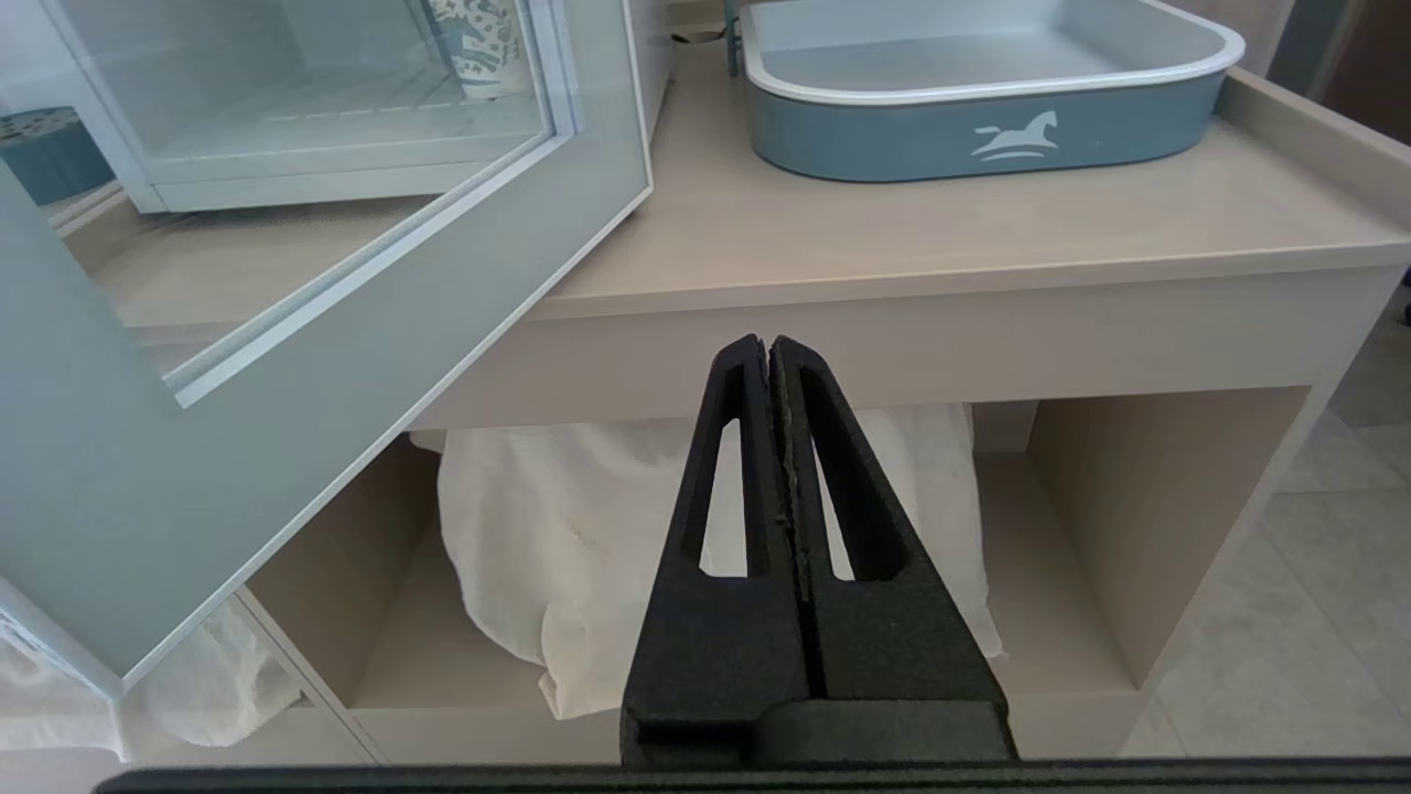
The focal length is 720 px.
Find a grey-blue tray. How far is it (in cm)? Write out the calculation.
Pixel: (981, 88)
Opposite edges: (747, 91), (1220, 91)
Size in pixels = 1220 - 747 = 473 px
Physical size ≈ 31.4 cm
Distance from the camera = focal length · physical size / size in pixels = 720 · 31.4 / 473 = 47.8 cm
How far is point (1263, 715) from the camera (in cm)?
105.4
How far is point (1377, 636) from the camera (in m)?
1.12
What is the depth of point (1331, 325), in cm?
42.9
